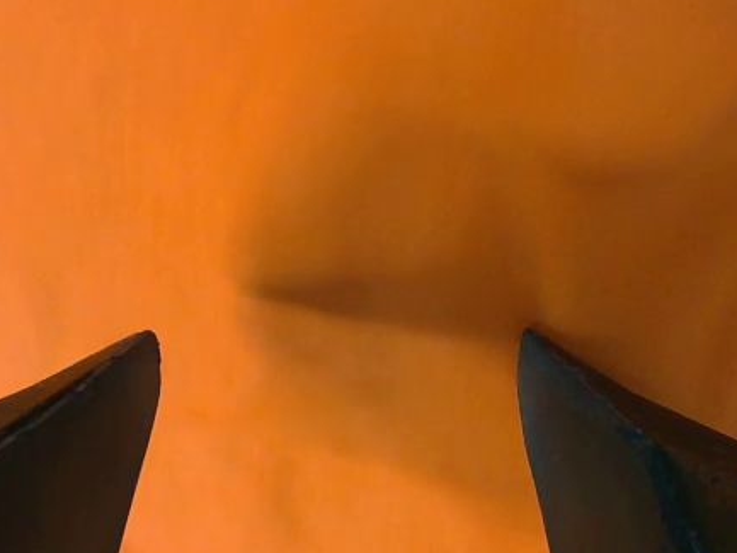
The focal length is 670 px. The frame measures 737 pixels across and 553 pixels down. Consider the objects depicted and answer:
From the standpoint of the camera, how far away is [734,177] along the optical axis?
12.3 centimetres

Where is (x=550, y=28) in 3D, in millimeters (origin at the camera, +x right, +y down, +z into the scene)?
(33, -45, 121)

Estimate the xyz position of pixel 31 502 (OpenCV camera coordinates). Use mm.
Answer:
(-46, 31, 91)

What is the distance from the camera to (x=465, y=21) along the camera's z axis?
0.412 feet

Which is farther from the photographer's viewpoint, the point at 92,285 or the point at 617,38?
the point at 92,285

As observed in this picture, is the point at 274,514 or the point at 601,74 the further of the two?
the point at 274,514

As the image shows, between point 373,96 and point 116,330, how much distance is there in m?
0.110

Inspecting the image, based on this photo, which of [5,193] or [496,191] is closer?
[496,191]

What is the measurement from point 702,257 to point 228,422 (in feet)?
0.443

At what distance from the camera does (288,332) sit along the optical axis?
0.575 ft

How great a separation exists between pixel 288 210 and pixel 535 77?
6.4cm

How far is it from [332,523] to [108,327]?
9.0cm

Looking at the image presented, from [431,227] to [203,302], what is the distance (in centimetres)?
6.9

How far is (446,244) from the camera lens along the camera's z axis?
0.148 metres

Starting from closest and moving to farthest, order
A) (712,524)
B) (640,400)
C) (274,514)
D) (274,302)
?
1. (712,524)
2. (640,400)
3. (274,302)
4. (274,514)

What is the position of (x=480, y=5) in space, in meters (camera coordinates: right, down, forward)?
(0.021, -0.050, 0.123)

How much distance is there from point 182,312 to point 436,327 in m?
0.072

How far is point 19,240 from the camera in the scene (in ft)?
0.634

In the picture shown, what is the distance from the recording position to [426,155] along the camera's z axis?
0.140 metres

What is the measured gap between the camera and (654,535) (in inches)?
3.12

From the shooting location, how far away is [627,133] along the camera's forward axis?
12.5 centimetres

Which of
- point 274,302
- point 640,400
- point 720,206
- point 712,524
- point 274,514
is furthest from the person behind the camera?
point 274,514

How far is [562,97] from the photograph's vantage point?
12.6 cm
